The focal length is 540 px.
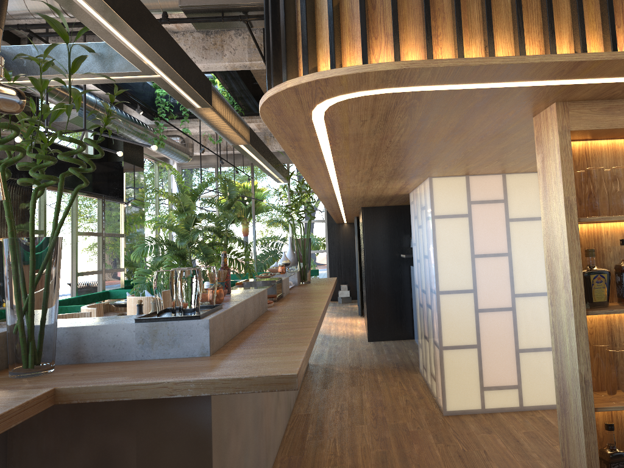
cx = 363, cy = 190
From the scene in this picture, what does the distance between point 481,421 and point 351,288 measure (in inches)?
392

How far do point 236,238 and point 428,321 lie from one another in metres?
6.66

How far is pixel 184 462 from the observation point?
220cm

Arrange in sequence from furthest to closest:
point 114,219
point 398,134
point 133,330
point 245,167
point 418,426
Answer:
point 245,167
point 114,219
point 418,426
point 398,134
point 133,330

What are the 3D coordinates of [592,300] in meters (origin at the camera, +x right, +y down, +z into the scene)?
(0.96, 0.46, 2.27)

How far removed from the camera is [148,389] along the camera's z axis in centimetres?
184

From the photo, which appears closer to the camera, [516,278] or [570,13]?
[570,13]

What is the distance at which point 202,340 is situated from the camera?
2247 mm

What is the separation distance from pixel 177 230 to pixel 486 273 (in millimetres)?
7651

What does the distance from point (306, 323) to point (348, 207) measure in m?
5.19

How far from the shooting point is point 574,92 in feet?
6.97

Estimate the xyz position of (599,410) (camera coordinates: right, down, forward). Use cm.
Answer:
(95, 88, 217)

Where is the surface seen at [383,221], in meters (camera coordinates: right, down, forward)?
(0.31, 0.47, 8.29)

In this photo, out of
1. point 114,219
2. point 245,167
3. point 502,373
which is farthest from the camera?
point 245,167

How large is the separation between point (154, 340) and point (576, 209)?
182 centimetres

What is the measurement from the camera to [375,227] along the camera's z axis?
827cm

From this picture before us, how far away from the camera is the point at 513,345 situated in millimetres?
4620

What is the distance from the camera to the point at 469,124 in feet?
8.55

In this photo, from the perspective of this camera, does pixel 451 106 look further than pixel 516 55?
Yes

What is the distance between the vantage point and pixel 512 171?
4.65 metres

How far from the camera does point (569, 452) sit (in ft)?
7.51

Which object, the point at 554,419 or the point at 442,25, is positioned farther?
the point at 554,419

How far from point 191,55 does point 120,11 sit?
5.70 m
